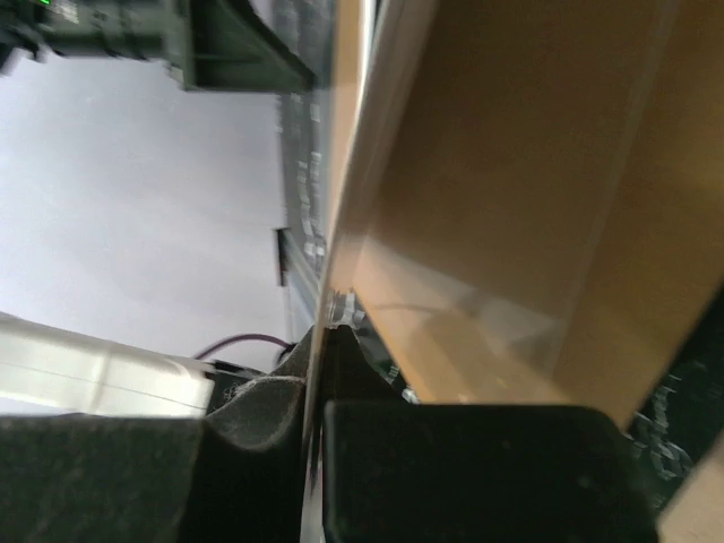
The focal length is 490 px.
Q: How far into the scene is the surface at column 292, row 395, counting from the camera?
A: 8.7 cm
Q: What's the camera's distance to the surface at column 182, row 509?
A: 3.0 cm
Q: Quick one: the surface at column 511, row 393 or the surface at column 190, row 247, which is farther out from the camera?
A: The surface at column 190, row 247
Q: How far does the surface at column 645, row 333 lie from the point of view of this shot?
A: 15.5 cm
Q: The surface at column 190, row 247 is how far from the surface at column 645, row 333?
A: 58.6 cm
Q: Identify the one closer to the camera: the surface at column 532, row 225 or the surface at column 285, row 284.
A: The surface at column 532, row 225
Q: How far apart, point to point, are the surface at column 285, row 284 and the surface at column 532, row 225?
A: 56.2 cm
